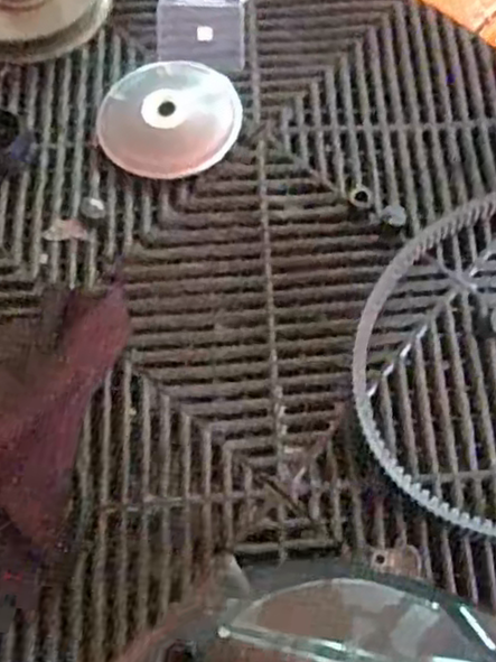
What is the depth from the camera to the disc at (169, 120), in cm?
60.5
